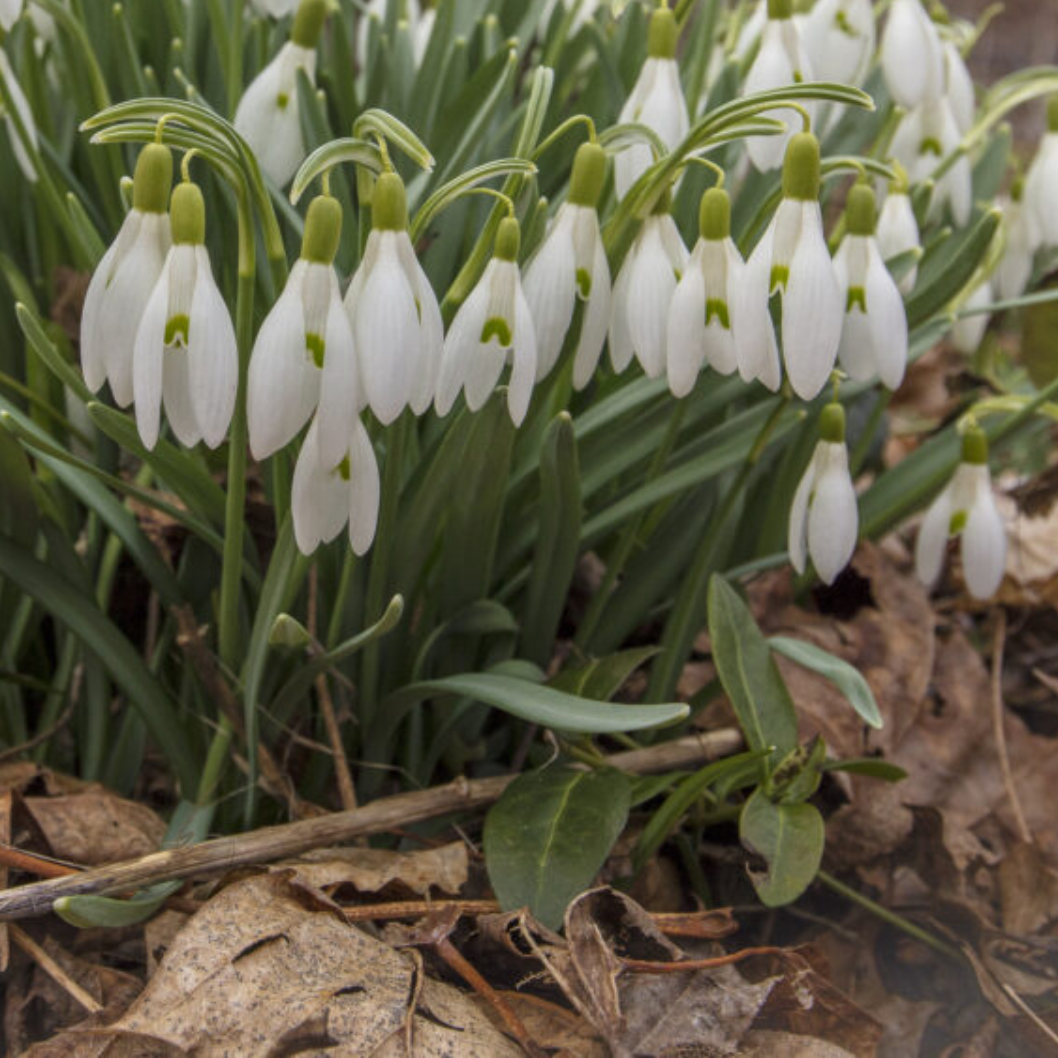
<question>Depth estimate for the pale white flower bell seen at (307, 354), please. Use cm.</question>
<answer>23.5</answer>
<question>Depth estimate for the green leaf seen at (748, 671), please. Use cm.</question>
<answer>27.9</answer>
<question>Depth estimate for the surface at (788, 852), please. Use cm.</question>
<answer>26.8</answer>
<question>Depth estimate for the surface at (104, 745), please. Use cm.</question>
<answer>31.1</answer>
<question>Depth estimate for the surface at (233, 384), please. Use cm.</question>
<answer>24.0</answer>
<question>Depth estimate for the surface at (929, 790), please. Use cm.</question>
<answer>31.5</answer>
